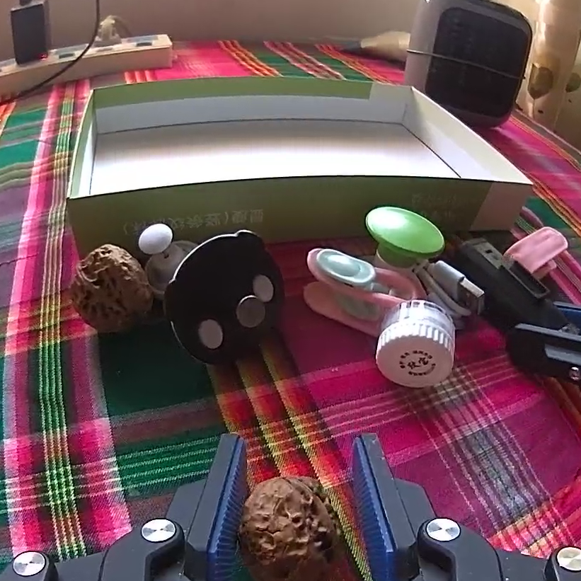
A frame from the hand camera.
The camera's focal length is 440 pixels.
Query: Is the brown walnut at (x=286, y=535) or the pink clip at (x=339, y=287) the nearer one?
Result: The brown walnut
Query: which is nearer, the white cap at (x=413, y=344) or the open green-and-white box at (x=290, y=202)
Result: The white cap
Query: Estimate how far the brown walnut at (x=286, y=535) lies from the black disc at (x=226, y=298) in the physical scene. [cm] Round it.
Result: 8 cm
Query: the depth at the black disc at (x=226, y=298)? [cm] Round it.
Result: 14 cm
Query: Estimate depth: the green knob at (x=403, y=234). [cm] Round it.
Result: 16 cm
